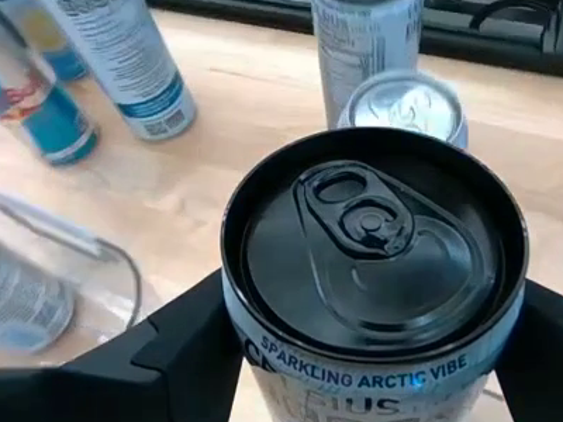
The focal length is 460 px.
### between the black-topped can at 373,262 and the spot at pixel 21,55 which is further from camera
the spot at pixel 21,55

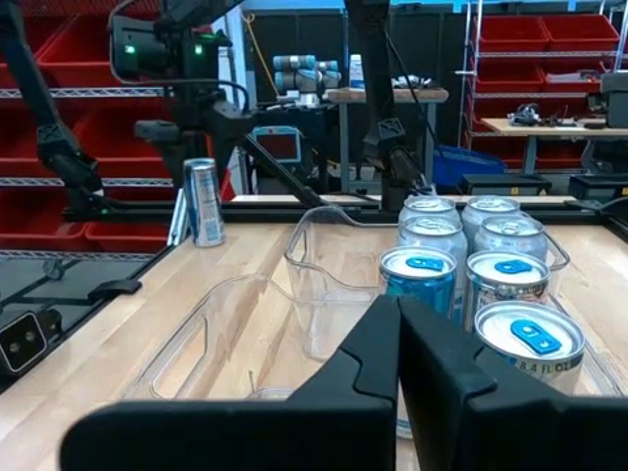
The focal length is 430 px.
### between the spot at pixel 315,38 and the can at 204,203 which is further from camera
the spot at pixel 315,38

